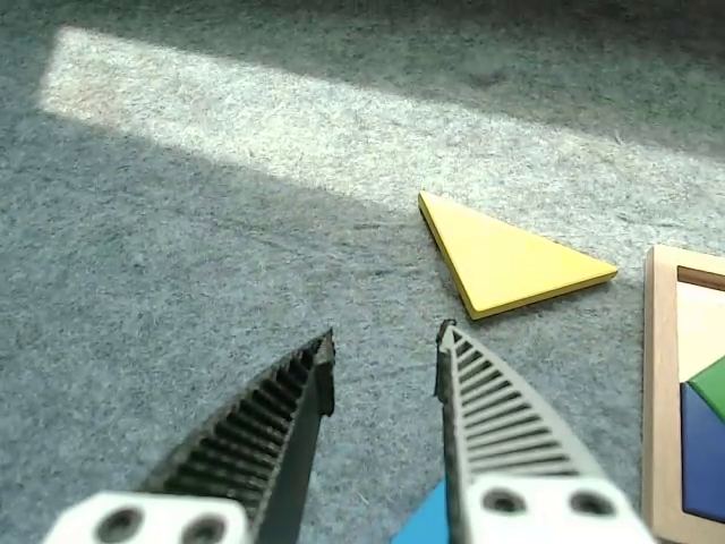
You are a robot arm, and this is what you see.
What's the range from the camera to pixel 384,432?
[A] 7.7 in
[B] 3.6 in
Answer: [A]
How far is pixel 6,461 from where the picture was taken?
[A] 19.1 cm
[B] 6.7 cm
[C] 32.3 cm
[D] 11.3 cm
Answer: [A]
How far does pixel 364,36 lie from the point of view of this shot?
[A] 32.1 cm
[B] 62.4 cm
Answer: [A]
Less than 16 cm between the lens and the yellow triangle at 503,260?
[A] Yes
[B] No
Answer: [B]
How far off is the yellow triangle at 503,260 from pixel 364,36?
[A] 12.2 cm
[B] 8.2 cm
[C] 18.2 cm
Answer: [C]
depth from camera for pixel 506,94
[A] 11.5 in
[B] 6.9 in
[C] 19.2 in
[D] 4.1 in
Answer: [A]
